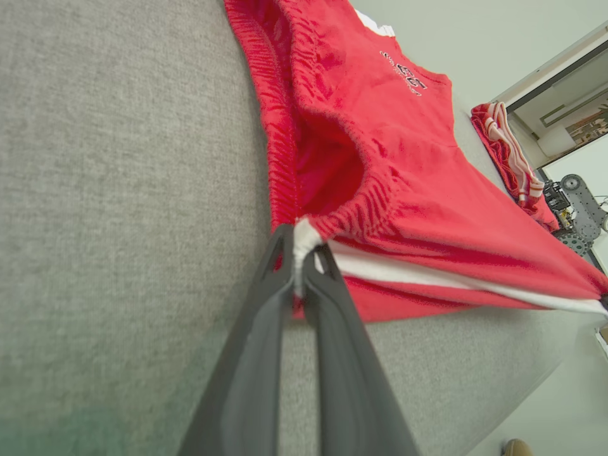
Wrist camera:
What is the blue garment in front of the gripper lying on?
The garment is red, not blue; it's on a grey surface.
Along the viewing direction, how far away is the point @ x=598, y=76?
330.1 cm
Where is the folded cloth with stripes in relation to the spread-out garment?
Next to it, near the table's far edge.
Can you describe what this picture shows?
A gripper is holding part of a red and white garment spread out on a grey surface, with a folded red striped cloth and some machinery in the background.
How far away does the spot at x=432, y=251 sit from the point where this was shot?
16.5 cm
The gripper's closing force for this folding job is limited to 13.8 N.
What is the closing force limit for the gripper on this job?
The gripper's closing force is limited to 13.8 N.
